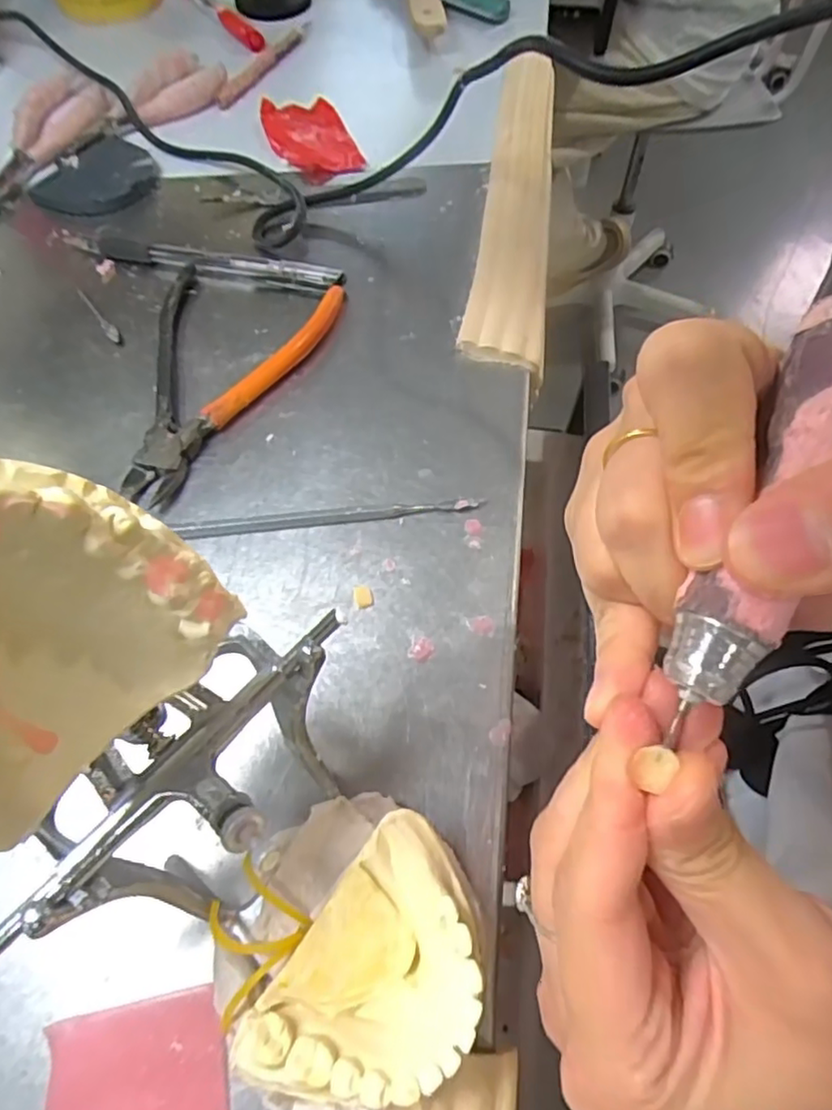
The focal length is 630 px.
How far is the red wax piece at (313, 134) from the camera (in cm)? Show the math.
Edges: (261, 100), (365, 169)
Physical span ≈ 7.9 cm
Apparent span = √((365 − 261)² + (169 − 100)²) = 125 px
Distance from the camera = focal length × physical span / apparent span = 630 × 7.9 / 125 = 39.8 cm
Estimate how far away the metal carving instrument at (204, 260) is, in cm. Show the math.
Edges: (68, 244), (345, 282)
Physical span ≈ 15.1 cm
Apparent span = √((345 − 68)² + (282 − 244)²) = 280 px
Distance from the camera = focal length × physical span / apparent span = 630 × 15.1 / 280 = 34.0 cm
